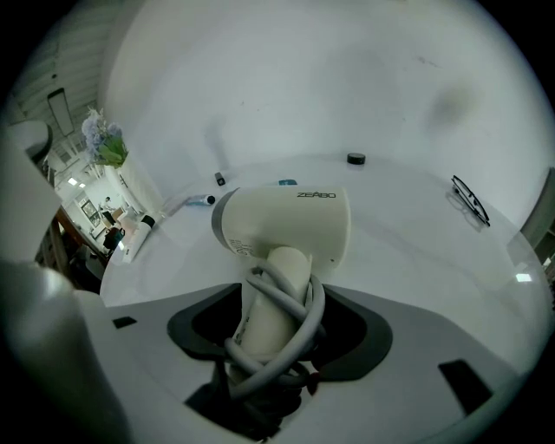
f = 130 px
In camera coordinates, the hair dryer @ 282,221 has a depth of 88 millimetres.
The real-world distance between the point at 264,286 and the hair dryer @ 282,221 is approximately 43 millimetres.
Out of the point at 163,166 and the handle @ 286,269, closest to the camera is the handle @ 286,269.
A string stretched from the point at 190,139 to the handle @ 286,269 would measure 764 millimetres.
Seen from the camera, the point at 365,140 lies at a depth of 301 millimetres.
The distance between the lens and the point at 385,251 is 122 millimetres.
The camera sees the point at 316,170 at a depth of 302 millimetres.
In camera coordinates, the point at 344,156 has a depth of 344 millimetres.
